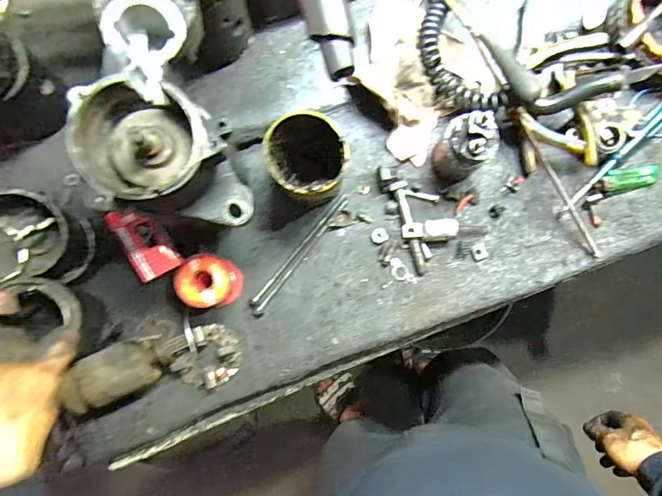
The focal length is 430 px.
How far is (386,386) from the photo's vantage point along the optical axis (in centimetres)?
116.6

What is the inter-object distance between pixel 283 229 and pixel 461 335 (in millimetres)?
869

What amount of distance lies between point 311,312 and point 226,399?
13.4cm

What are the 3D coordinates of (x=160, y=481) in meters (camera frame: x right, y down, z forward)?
(-0.435, 0.610, 1.153)

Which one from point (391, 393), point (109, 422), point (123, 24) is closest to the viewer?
point (123, 24)

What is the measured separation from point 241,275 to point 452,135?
0.28 m

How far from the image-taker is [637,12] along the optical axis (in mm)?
461

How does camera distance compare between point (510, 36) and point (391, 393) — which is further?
point (391, 393)

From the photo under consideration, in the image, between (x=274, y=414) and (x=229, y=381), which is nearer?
(x=229, y=381)

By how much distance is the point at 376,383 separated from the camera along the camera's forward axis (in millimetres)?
1168

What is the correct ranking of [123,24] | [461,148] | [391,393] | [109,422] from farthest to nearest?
[391,393], [109,422], [461,148], [123,24]

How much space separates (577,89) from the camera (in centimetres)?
45.1

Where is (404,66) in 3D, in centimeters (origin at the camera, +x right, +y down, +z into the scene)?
(8.5, -20.2, 49.5)

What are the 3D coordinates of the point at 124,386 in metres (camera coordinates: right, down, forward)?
(-0.198, 0.137, 0.447)

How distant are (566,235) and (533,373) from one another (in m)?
0.91

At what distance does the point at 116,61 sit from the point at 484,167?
38.0 cm

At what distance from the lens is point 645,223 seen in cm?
49.8

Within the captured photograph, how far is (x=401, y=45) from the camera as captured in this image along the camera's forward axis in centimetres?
51.1

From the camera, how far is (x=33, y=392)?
1.030 feet

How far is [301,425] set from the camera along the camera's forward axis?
1184mm

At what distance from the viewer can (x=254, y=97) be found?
1.694 feet

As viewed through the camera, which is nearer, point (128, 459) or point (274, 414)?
point (128, 459)

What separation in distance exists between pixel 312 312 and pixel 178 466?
91.1 cm
